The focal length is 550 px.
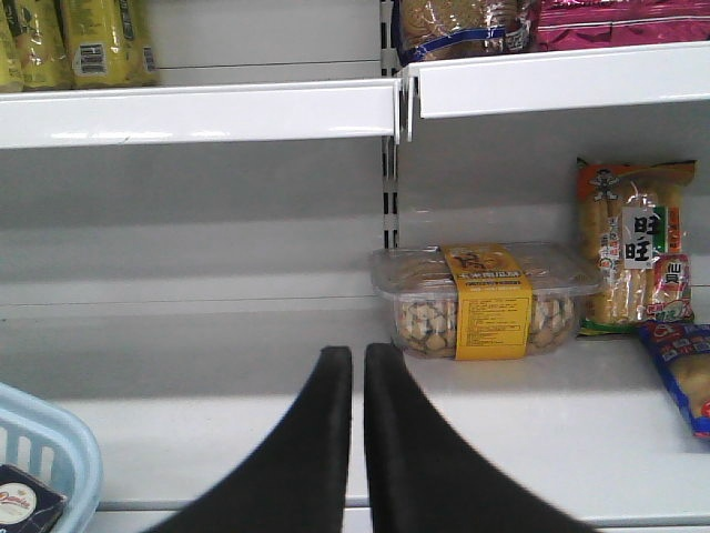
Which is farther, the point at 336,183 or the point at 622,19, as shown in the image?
the point at 336,183

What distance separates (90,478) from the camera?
336 millimetres

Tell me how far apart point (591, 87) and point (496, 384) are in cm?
33.7

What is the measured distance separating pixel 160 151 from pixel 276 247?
187 mm

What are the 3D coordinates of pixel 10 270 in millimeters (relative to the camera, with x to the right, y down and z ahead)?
(-467, 26, 751)

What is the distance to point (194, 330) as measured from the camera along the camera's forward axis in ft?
2.32

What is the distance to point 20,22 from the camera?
466mm

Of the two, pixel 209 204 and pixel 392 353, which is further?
pixel 209 204

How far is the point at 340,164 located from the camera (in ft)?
2.24

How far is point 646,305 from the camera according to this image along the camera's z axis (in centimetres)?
62.3

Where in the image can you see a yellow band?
(487, 301)

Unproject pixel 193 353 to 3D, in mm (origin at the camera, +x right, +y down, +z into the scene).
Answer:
(-190, 122, 651)

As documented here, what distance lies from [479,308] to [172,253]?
411 mm

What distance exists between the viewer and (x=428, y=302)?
22.38 inches

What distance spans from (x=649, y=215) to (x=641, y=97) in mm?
370

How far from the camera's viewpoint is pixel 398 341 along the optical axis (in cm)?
61.3

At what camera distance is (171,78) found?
2.136 ft

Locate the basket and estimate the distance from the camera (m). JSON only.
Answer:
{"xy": [51, 443], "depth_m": 0.364}

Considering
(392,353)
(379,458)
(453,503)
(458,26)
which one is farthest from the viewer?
(458,26)
